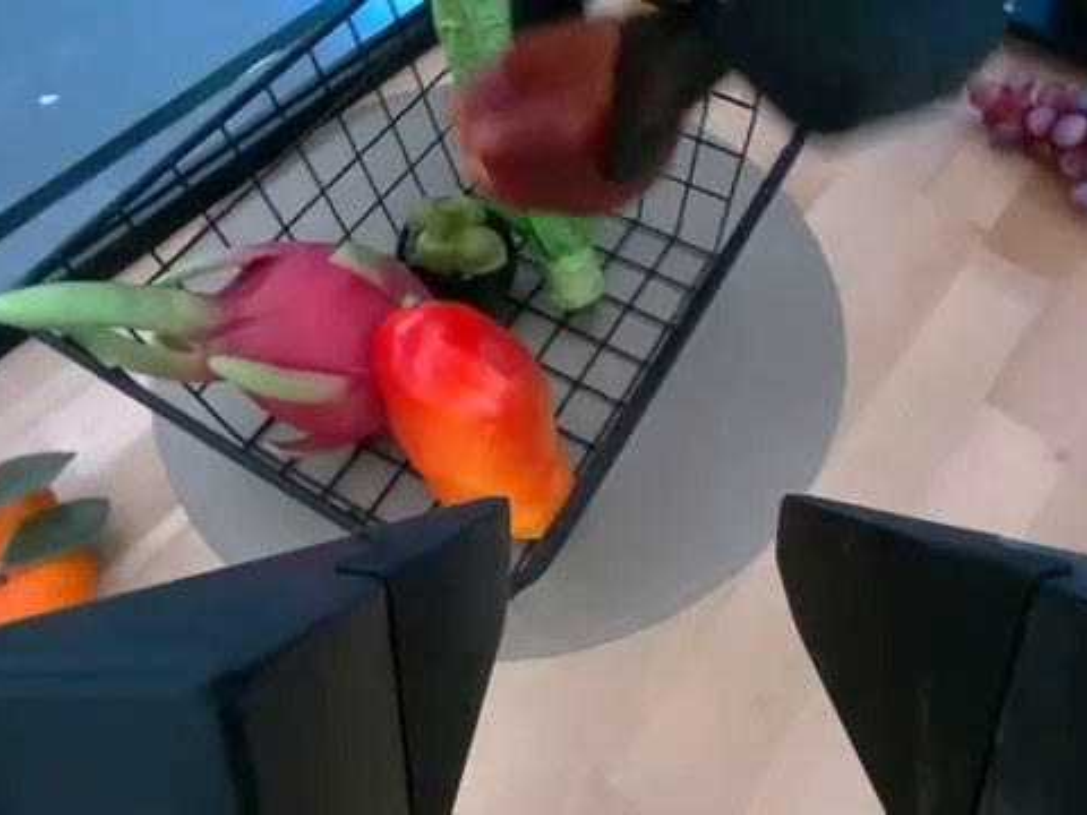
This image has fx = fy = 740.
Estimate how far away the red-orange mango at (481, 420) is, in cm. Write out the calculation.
Physical size ≈ 6.0 cm
Edges: (398, 445), (552, 399)
Size in pixels = √((552 - 398)² + (445 - 399)²) = 161 px
Distance from the camera = focal length × physical size / size in pixels = 740 × 6.0 / 161 = 27.6 cm
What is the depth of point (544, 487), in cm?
27.9
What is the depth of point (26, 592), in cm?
31.3
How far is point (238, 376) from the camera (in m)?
0.248
